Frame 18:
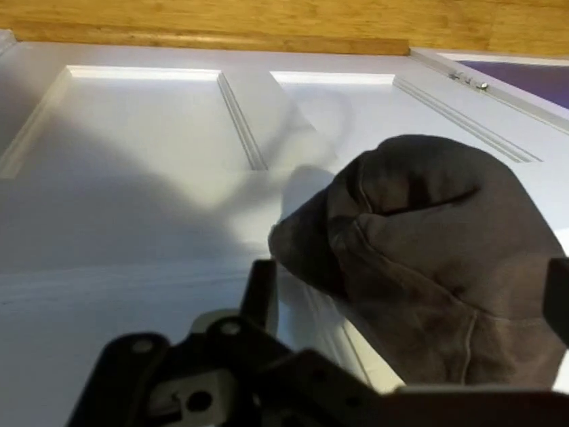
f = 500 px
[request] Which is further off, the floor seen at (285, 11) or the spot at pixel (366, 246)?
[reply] The floor seen at (285, 11).
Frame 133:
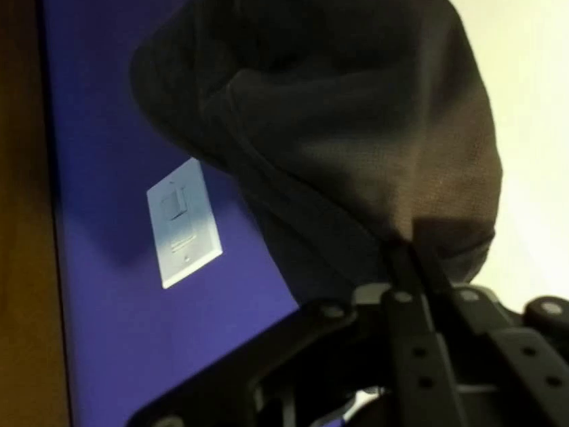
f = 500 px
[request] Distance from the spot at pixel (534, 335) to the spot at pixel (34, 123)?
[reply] Approximately 75.8 cm.
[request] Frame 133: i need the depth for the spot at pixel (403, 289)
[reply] Approximately 13.1 cm.
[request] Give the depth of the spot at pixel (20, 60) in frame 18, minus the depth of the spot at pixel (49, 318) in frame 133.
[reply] 37.9 cm.
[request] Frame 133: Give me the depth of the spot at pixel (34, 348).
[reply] Approximately 53.7 cm.
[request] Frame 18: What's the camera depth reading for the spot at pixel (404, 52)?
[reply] Approximately 126.8 cm.
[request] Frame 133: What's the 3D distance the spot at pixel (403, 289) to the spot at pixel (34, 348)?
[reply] Approximately 51.5 cm.
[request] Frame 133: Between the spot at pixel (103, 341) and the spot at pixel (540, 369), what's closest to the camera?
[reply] The spot at pixel (540, 369).
